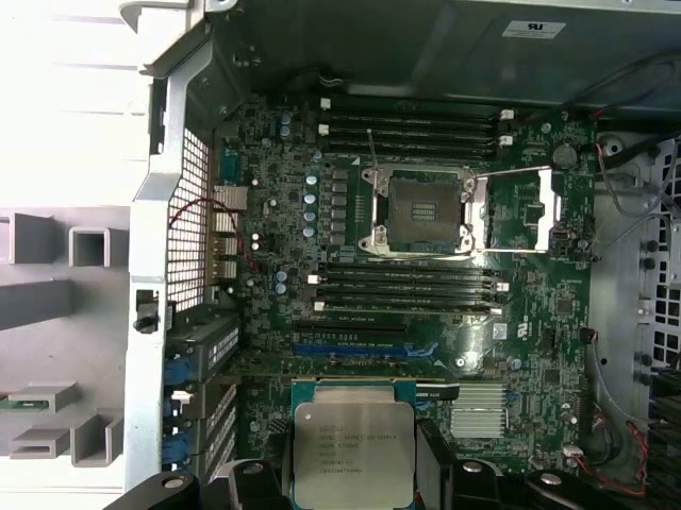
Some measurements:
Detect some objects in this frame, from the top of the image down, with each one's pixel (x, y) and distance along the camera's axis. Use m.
black RAM slot: [467, 122], 0.338 m
black RAM slot: [387, 134], 0.338 m
black RAM slot: [399, 141], 0.338 m
black RAM slot: [452, 151], 0.340 m
metal CPU socket: [418, 213], 0.339 m
green computer motherboard: [376, 238], 0.335 m
black RAM slot: [329, 267], 0.335 m
black RAM slot: [437, 283], 0.340 m
black RAM slot: [414, 291], 0.340 m
black RAM slot: [386, 300], 0.340 m
black RAM slot: [334, 304], 0.337 m
black RAM slot: [299, 326], 0.333 m
blue PCI slot: [314, 350], 0.335 m
silver heatsink: [480, 411], 0.340 m
metal CPU socket: [352, 449], 0.142 m

